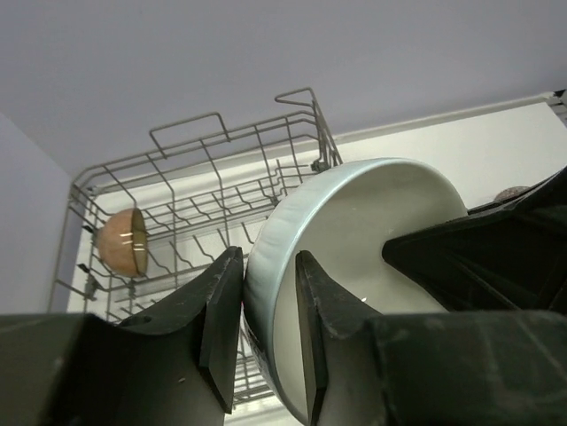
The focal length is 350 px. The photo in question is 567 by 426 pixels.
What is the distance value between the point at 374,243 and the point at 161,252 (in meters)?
0.572

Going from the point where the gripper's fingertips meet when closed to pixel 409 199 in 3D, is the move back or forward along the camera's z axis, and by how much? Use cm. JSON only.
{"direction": "forward", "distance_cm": 2.1}

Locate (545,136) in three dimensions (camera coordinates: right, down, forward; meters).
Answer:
(0.551, -0.173, 0.729)

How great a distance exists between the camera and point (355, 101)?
74.5 centimetres

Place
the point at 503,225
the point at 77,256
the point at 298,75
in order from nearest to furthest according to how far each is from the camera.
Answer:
the point at 503,225
the point at 298,75
the point at 77,256

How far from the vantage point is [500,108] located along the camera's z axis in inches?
31.06

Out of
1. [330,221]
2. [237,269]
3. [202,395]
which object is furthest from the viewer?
[330,221]

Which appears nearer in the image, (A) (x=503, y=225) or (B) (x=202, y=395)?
(B) (x=202, y=395)

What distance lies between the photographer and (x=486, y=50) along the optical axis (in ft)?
2.229

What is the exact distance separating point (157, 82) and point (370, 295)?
60.9cm

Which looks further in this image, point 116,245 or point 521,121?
point 521,121

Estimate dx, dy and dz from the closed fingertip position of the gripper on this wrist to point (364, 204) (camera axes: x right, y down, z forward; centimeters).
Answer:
(4.6, -2.3, 2.8)

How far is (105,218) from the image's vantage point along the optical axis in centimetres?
77.1

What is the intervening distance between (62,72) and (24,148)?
202mm

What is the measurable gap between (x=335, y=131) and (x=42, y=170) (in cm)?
64.7

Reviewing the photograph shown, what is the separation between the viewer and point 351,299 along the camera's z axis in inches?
3.50

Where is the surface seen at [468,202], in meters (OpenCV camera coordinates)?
(0.356, -0.030, 0.674)

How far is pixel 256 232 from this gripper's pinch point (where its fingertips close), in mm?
539

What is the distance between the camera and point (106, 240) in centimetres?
57.6

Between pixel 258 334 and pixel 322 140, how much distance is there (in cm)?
55.7

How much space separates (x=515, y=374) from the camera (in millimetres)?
30

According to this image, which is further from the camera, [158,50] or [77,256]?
[77,256]

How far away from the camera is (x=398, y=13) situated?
59.6 centimetres

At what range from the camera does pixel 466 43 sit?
0.660 meters

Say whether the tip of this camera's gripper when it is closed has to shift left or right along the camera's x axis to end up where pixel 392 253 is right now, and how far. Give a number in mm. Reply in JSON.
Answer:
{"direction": "right", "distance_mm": 65}

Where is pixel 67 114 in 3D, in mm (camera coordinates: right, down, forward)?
(-430, -203, 676)

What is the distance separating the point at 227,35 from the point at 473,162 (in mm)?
546
